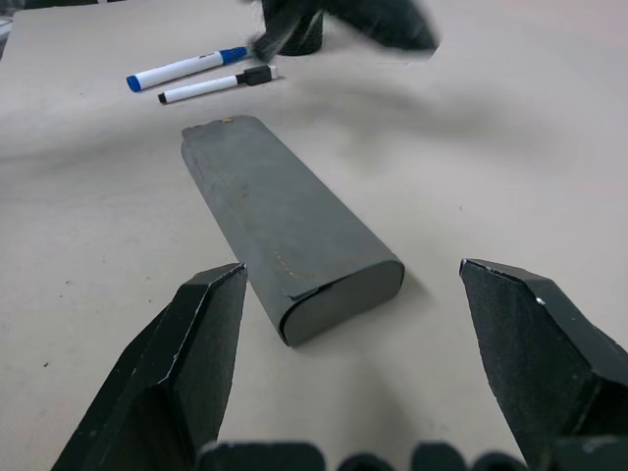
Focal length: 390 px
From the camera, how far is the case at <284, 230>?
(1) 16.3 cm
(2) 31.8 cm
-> (1)
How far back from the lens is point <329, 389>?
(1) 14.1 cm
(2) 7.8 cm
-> (1)
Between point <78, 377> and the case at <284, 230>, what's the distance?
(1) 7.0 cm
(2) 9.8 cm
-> (2)
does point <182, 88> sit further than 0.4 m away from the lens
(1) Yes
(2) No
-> (2)
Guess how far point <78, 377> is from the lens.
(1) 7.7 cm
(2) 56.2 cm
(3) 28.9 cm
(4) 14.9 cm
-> (4)
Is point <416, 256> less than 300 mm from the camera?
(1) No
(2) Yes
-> (2)
